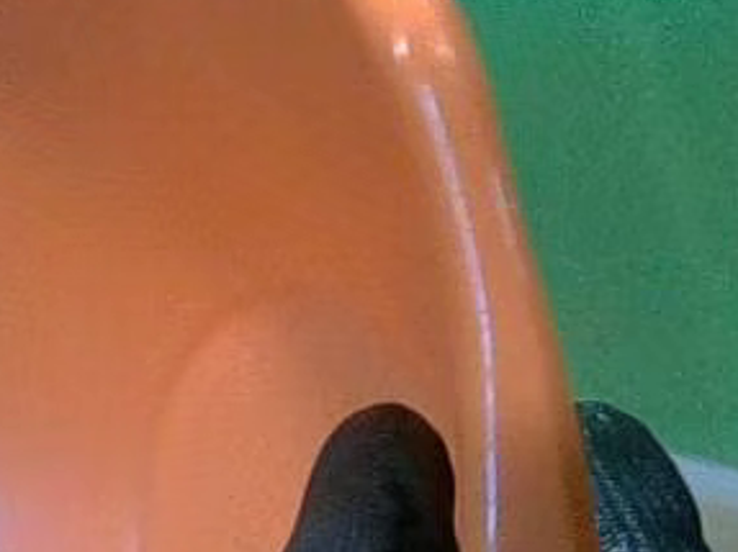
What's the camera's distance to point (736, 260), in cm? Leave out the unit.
28
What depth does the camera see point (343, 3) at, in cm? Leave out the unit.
8
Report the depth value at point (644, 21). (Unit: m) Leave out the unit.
0.26
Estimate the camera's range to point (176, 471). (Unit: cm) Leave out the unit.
17
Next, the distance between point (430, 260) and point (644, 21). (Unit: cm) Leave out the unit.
21
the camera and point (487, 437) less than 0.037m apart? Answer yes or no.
no
